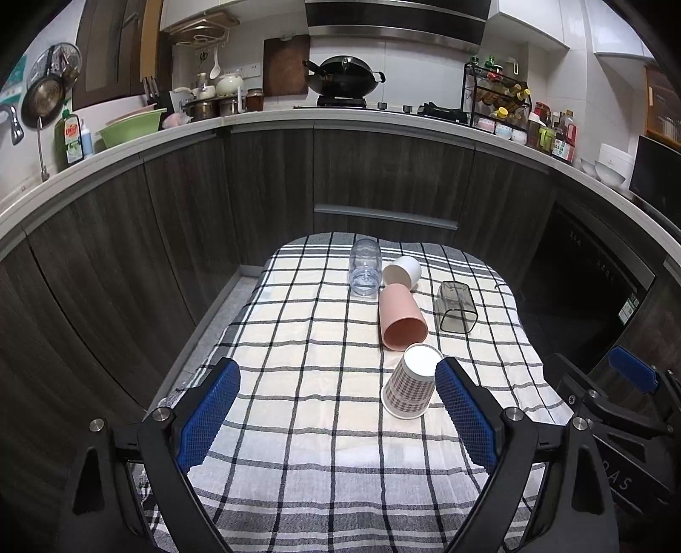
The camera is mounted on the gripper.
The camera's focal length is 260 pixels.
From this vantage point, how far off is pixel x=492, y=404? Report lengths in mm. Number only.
73
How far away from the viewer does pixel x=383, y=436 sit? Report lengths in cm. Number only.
30.1
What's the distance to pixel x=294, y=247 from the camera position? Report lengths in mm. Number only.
663
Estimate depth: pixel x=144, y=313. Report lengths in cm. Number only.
63.3
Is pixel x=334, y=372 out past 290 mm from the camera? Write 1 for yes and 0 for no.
1
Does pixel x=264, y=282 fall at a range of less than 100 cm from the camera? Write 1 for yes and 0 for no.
1
